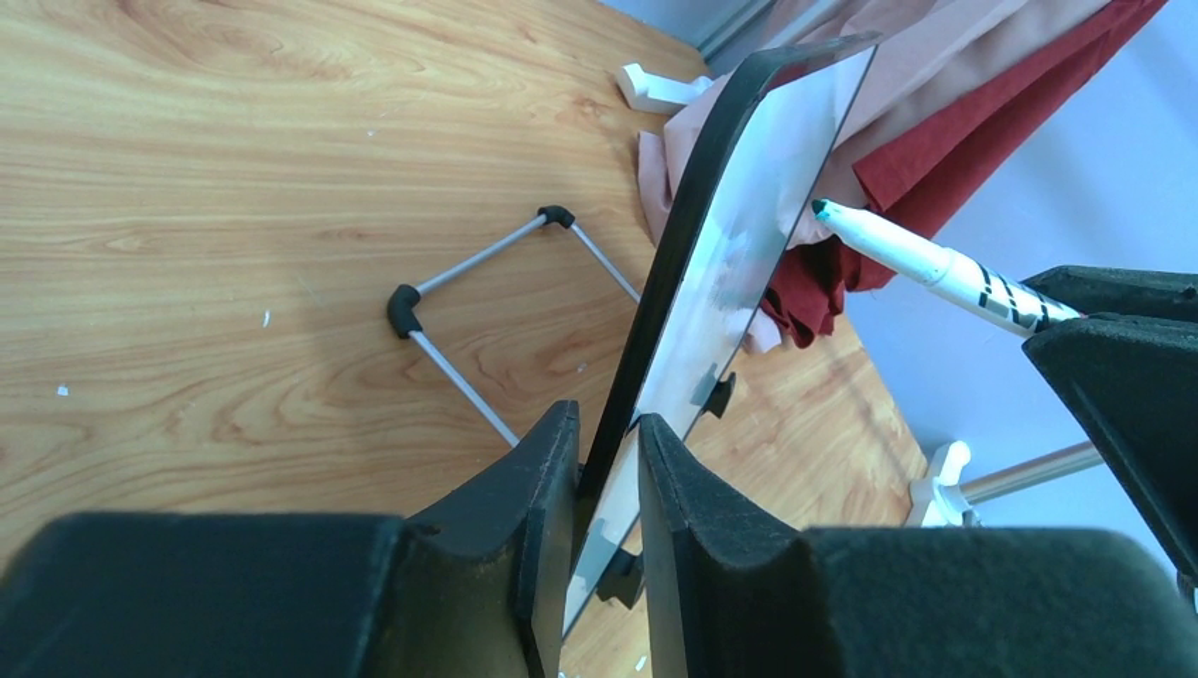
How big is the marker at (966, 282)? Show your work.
True span ≈ 5.7 cm
Opposite edges: (812, 207), (1050, 324)
Span in the image = √((1050 − 812)² + (324 − 207)²) = 265 px
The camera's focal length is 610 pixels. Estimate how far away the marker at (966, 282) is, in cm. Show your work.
Depth = focal length × true span / span in the image = 610 × 5.7 / 265 = 13.1 cm
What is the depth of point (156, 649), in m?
0.029
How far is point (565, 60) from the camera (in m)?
0.501
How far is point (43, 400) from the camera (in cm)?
16.7
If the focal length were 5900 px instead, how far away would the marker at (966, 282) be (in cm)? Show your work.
Depth = focal length × true span / span in the image = 5900 × 5.7 / 265 = 126.9 cm
